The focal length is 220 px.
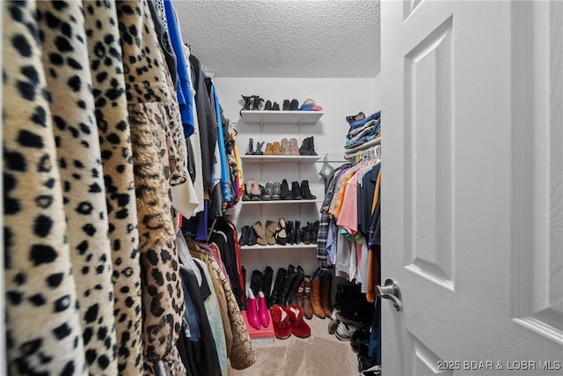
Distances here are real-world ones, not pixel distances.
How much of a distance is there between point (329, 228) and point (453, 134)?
4.05ft

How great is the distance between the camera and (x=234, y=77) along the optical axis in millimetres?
2092

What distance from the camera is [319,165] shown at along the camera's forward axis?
2205mm

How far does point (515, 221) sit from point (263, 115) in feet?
6.15

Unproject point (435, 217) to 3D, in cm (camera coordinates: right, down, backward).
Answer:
(34, 7, -49)

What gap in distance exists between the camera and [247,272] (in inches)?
85.0

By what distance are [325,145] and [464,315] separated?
6.17 ft

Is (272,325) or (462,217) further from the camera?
(272,325)

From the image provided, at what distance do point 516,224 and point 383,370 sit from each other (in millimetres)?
608

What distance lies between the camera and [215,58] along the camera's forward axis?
180cm

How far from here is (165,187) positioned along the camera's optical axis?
364mm

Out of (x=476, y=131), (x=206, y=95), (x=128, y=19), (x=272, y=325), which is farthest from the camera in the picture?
(x=272, y=325)

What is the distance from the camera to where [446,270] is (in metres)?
0.47

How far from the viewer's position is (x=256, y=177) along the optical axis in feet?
7.07

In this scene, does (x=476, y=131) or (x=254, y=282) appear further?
(x=254, y=282)

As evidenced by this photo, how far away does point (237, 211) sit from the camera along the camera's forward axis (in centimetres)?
213

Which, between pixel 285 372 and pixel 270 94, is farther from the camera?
pixel 270 94

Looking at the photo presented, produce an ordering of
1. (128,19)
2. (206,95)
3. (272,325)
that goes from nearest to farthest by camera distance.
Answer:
(128,19)
(206,95)
(272,325)

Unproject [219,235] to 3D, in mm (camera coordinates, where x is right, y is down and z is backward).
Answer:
(-437, 334, -1568)

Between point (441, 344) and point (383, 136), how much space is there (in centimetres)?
53

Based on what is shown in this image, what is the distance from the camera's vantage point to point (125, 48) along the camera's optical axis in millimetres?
284

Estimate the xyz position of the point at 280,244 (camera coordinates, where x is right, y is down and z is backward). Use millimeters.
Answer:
(-12, 504, -1994)

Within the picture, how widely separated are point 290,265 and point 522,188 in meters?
1.95
